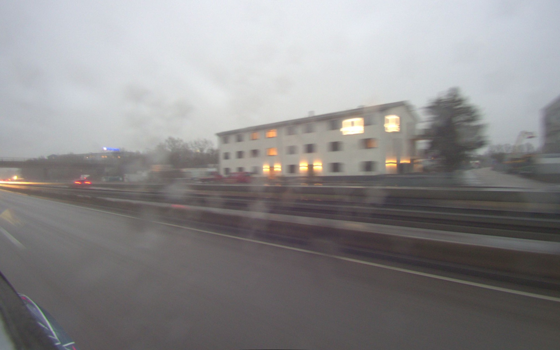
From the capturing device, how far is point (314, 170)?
42.5m

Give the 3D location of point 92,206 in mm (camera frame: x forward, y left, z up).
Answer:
(15780, 9958, -1728)

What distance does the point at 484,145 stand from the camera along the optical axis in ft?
131

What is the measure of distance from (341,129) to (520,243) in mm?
36082

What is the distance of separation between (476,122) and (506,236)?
1741 inches

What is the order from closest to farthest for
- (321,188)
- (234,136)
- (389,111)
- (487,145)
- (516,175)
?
(516,175)
(321,188)
(389,111)
(487,145)
(234,136)

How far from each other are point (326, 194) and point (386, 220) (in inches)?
62.5

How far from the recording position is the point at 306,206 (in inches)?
279

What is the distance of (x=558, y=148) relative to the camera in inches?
1007

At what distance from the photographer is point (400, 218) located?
5692 mm

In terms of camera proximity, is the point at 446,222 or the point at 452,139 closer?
the point at 446,222

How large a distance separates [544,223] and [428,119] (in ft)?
112

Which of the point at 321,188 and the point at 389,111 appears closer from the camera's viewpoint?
the point at 321,188

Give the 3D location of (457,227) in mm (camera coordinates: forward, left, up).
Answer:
(5031, -3146, -893)

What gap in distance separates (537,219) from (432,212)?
1486mm

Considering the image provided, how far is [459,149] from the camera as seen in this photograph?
32481 millimetres

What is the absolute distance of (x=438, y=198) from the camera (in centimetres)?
541

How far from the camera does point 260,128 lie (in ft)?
159

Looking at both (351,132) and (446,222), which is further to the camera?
(351,132)

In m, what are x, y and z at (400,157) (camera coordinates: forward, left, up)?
(40.01, -17.18, 2.19)

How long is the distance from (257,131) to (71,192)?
32.7 m

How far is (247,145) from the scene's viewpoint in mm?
51458

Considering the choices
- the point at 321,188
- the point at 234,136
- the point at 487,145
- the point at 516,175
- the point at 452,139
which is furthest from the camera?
the point at 234,136
